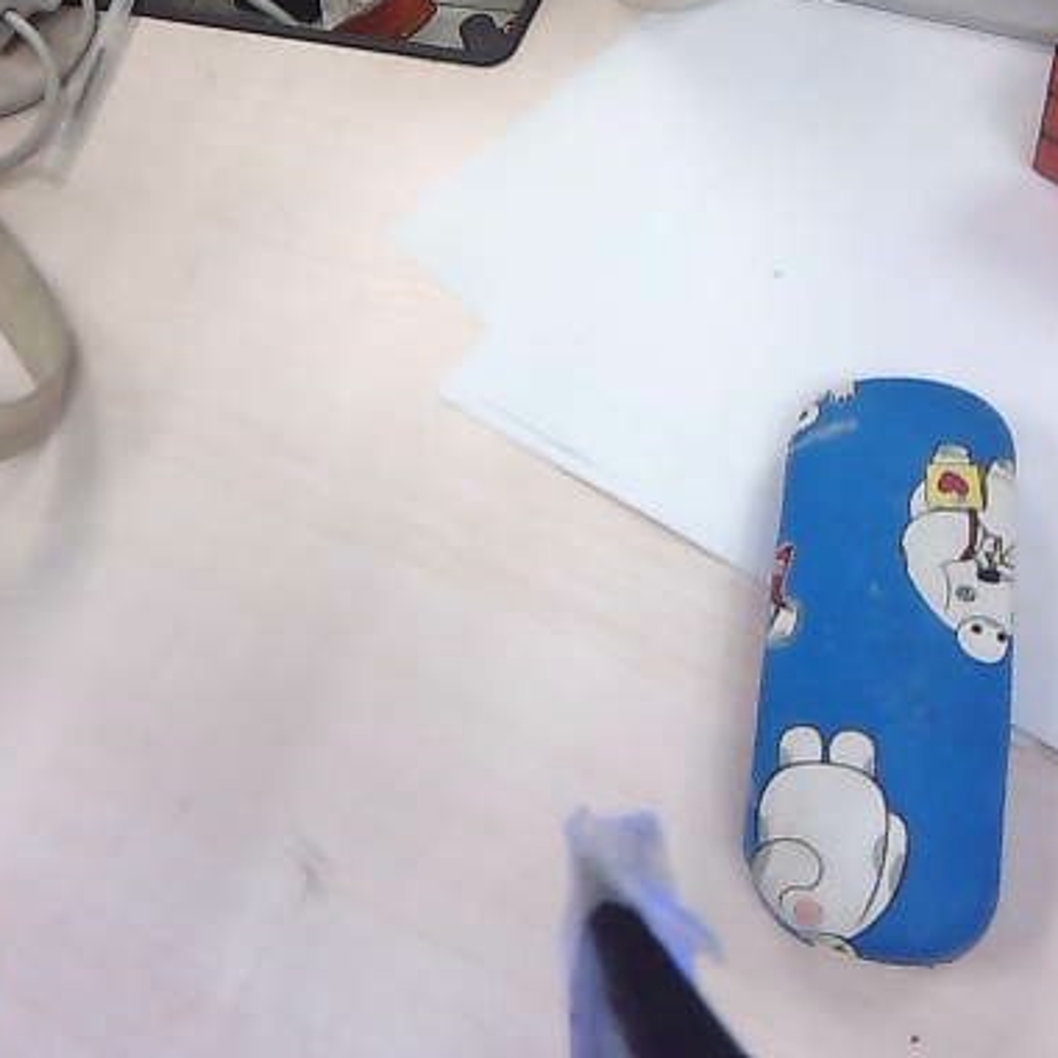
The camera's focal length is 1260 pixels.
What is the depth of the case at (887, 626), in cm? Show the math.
Real size ≈ 15.8 cm
Opposite edges: (866, 955), (904, 379)
Apparent size = √((904 - 866)² + (955 - 379)²) = 577 px
Distance from the camera = focal length × real size / apparent size = 1260 × 15.8 / 577 = 34.5 cm
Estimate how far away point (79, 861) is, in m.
0.406
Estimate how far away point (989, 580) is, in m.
0.338
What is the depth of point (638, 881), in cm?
35.5
